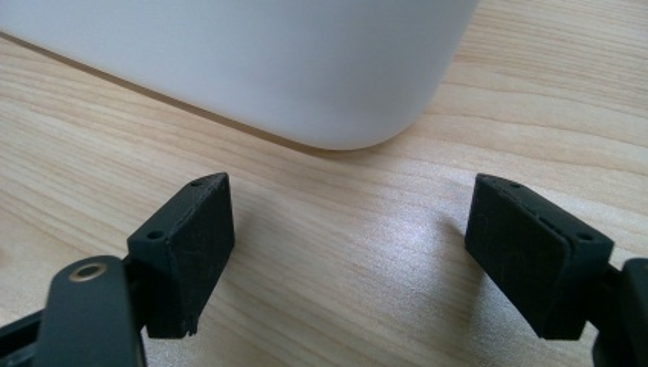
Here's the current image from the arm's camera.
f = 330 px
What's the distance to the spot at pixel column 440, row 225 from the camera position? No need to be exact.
~0.11 metres.
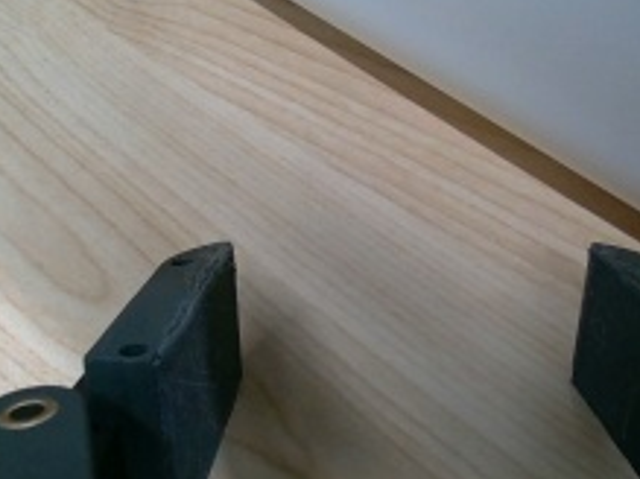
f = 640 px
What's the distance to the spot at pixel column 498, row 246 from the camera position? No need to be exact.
~0.12 metres.
